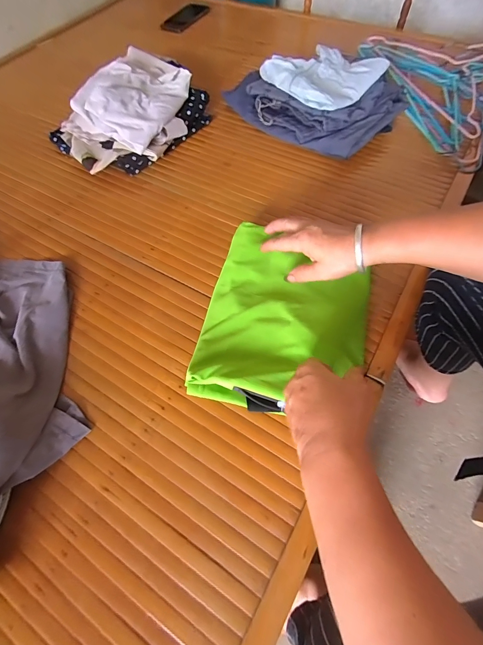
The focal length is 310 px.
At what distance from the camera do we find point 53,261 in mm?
483

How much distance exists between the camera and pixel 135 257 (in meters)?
0.485

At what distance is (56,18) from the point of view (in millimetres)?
954

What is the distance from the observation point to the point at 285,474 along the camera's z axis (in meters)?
0.337

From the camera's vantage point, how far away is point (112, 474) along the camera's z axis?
0.344 metres

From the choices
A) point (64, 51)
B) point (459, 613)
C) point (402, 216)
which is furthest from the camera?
point (64, 51)

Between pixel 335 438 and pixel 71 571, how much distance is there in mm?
302

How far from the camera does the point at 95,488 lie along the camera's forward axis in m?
0.338

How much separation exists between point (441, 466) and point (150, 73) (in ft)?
3.163

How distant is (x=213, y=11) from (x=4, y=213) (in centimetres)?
85.4

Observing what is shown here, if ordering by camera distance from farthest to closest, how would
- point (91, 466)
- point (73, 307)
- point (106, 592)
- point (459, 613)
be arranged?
point (73, 307) → point (91, 466) → point (106, 592) → point (459, 613)

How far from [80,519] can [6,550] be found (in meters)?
0.074

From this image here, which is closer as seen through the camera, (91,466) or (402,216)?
(91,466)

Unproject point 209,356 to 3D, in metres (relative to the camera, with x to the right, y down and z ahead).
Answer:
(-0.038, 0.041, 0.373)

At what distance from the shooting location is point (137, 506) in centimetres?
32.9

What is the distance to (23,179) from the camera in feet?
1.926

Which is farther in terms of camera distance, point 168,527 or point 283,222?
point 283,222

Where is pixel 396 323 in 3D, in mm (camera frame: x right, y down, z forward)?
(204, 2, 403)

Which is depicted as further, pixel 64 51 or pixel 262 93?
pixel 64 51

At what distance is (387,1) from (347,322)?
1424 mm

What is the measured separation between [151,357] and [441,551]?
62.3cm

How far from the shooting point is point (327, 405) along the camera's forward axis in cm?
24.1

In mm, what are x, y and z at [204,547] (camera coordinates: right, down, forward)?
(-38, 228, 311)
